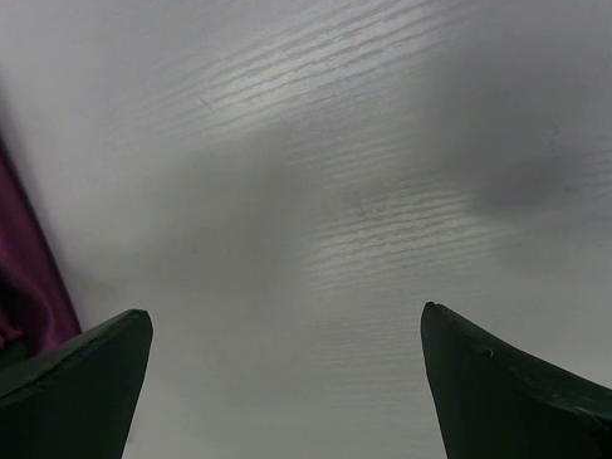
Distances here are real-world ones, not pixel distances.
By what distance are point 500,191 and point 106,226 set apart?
197mm

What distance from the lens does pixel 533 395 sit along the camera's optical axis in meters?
0.08

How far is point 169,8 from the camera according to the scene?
196mm

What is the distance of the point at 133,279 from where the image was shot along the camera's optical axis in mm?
272

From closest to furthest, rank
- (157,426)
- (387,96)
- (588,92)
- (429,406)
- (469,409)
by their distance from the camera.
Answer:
(469,409) < (588,92) < (387,96) < (429,406) < (157,426)

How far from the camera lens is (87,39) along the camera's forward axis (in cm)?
21.8

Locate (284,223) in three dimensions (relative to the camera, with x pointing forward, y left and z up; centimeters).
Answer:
(21.5, 0.9, 0.3)

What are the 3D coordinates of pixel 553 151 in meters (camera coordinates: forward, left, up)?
(0.160, -0.079, 0.025)

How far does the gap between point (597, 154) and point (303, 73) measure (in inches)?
4.01

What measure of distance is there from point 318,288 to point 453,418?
109mm

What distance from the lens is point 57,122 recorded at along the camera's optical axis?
0.811 feet

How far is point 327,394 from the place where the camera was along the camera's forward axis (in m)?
0.25

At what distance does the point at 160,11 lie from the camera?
0.20 meters

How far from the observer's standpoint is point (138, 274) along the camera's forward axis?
26.9 centimetres

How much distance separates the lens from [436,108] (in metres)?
0.17

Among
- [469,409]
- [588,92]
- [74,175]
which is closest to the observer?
[469,409]

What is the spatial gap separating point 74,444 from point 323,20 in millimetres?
148

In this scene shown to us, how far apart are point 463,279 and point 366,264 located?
0.04m

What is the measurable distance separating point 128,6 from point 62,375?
0.16 m

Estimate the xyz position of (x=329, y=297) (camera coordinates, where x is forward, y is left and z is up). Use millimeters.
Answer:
(221, -11, -30)

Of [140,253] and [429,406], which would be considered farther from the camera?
[140,253]

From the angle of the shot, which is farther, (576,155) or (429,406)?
(429,406)

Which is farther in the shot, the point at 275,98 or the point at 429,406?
the point at 429,406
